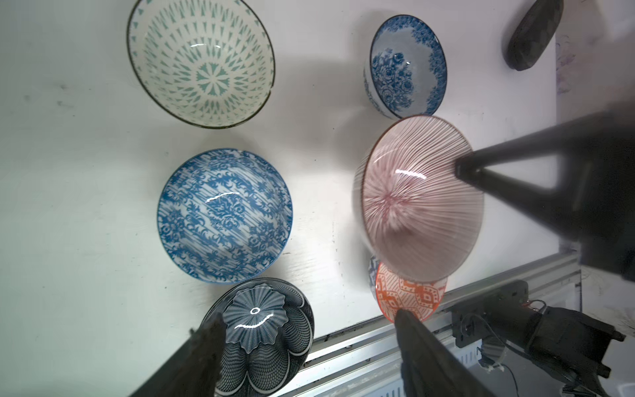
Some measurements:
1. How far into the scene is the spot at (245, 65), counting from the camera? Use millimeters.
roughly 242 millimeters
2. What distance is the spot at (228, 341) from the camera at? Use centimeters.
roughly 24.4 centimeters
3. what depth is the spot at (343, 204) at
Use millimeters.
roughly 309 millimeters
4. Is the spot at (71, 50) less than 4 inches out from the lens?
no
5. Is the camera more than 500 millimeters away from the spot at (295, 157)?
no
